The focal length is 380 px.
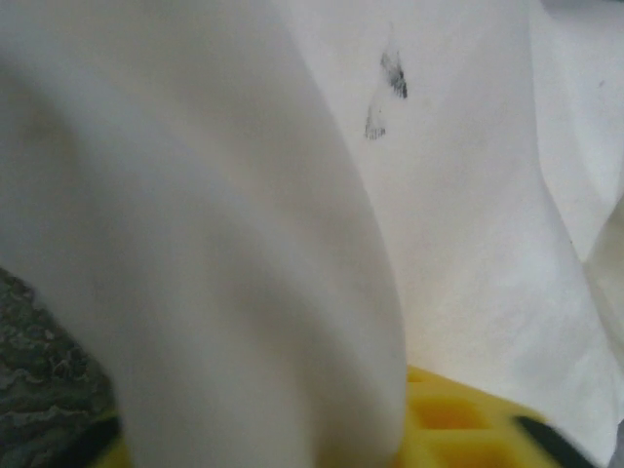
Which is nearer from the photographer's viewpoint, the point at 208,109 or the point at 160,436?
the point at 160,436

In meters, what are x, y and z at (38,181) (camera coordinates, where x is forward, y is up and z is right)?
(0.067, 0.009, -0.049)

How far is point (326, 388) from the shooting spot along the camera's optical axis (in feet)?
0.243

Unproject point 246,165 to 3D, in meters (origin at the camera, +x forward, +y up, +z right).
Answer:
(0.087, 0.016, -0.016)

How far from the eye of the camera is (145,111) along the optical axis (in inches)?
2.99

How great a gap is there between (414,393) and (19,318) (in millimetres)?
73

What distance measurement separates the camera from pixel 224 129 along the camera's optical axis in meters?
0.086

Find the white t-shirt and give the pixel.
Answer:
[468,245]

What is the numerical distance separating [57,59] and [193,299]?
0.050 meters

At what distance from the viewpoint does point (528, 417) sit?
6.4cm

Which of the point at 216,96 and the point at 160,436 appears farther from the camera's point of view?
the point at 216,96

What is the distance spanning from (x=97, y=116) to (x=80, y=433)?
0.061 m

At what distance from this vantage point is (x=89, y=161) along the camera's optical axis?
0.225ft

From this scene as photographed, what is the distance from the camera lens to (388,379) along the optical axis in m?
0.078

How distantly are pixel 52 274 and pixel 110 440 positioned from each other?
0.032m

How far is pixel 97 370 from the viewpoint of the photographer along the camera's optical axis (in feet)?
0.245

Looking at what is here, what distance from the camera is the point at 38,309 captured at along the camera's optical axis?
6.9cm
